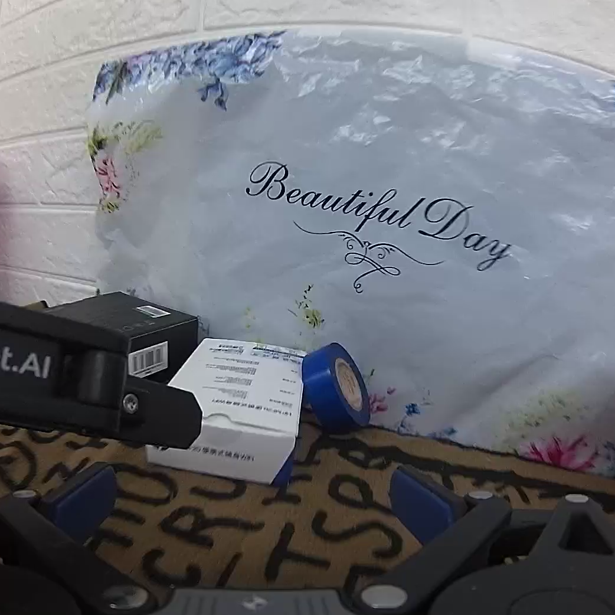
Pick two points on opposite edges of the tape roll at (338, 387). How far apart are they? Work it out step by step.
Real size: about 5.3 cm
Opposite edges: (319, 349), (346, 430)
Apparent size = sqrt((346 - 319)^2 + (430 - 349)^2) = 85 px
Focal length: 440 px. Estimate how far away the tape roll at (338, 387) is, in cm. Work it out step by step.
Distance from the camera = focal length * real size / apparent size = 440 * 5.3 / 85 = 27.4 cm
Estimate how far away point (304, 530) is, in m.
0.191
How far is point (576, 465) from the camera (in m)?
0.238
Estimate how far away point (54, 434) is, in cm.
24.5
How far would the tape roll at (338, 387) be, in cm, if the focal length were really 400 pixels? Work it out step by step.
Distance from the camera = focal length * real size / apparent size = 400 * 5.3 / 85 = 24.9 cm
